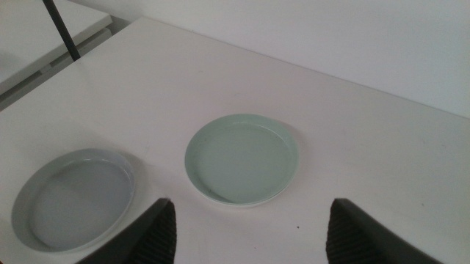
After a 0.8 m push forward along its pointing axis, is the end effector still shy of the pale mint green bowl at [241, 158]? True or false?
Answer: False.
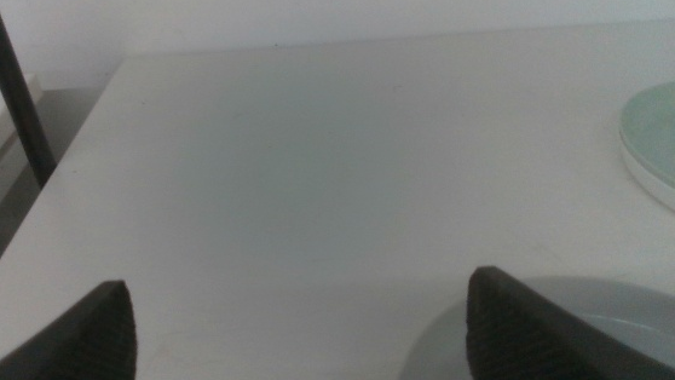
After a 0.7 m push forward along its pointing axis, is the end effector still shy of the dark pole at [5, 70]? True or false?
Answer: False.
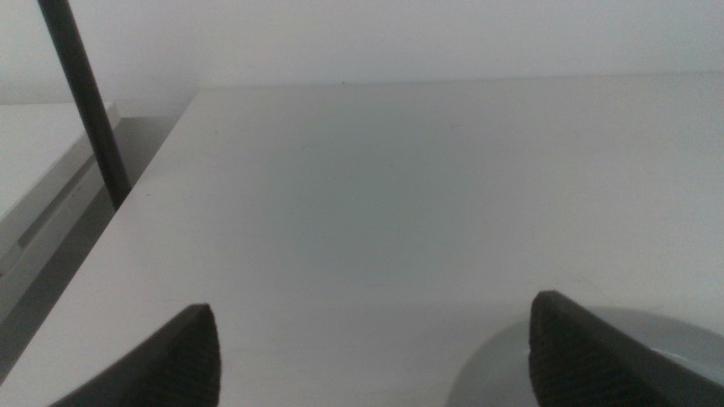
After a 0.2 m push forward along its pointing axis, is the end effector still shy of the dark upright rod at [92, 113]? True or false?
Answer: True.
